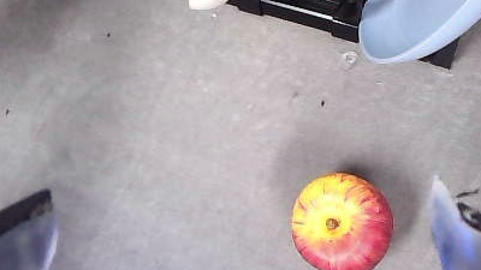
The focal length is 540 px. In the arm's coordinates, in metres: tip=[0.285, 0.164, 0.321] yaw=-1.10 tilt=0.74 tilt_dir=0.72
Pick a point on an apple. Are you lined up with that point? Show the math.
Apple: at (342, 223)
Spot straight below the gripper: (332, 265)
Error right in the picture ≈ 0.012 m
Error up in the picture ≈ 0.023 m
Picture right, in the arm's axes = (cos(yaw), sin(yaw)) = (cos(-1.10), sin(-1.10)) = (0.454, -0.891)
Picture up, in the arm's axes = (-sin(yaw), cos(yaw)) = (0.891, 0.454)
Move = error right · picture right + error up · picture up = 0.012 · (0.454, -0.891) + 0.023 · (0.891, 0.454) = (0.026, 0.000) m
New position = tip + move = (0.285, 0.164) + (0.026, 0.000) = (0.311, 0.164) m
Length of the move = √(0.026² + 0.000²) = 0.026 m
Lined up (within 0.02 m)? 0.026 ≥ 0.02, so no
